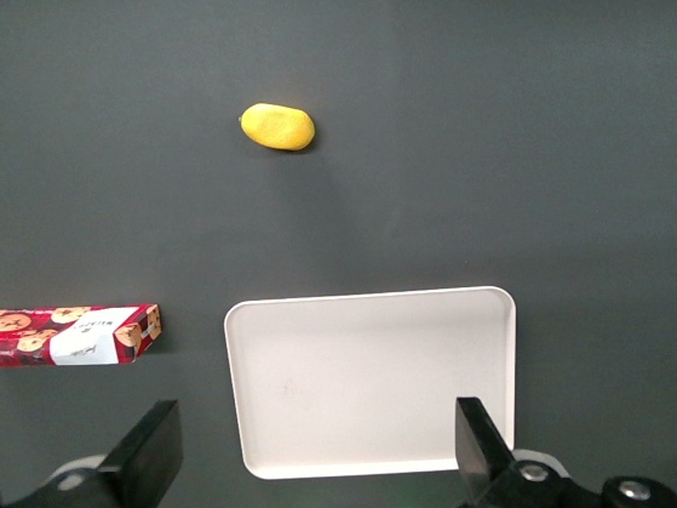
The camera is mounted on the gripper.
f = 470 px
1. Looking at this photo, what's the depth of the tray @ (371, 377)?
0.646 meters
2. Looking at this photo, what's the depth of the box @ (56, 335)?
0.575 meters
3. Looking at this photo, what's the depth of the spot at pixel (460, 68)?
0.553 meters
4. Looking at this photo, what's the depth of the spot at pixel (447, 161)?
0.578 meters
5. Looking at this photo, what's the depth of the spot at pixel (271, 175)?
0.591 meters
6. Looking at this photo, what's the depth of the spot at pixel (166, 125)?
0.582 meters
